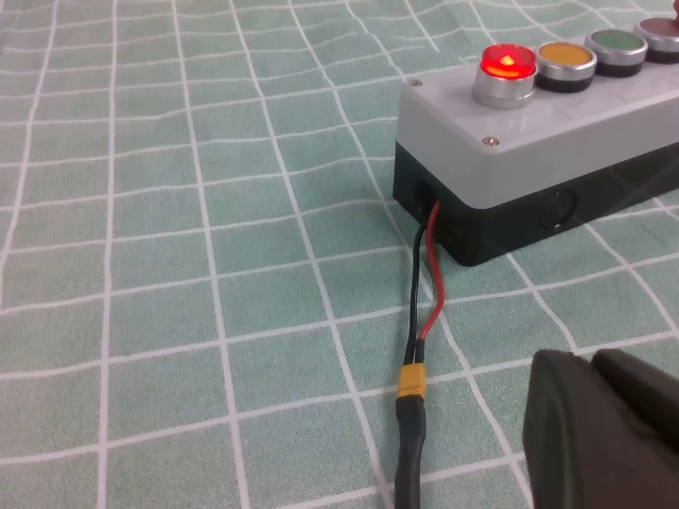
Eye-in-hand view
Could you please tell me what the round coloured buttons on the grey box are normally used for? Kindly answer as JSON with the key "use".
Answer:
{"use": "pressing to control or signal a machine or device"}
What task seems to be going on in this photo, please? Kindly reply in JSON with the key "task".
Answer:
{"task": "possibly handling the cable or the control box on the table"}
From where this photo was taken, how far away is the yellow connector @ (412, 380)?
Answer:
~25.1 cm
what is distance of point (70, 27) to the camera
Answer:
~52.0 cm
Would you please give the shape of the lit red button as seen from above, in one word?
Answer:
Round
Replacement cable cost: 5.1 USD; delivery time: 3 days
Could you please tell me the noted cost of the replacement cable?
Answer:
The replacement cable costs 5.1 USD.
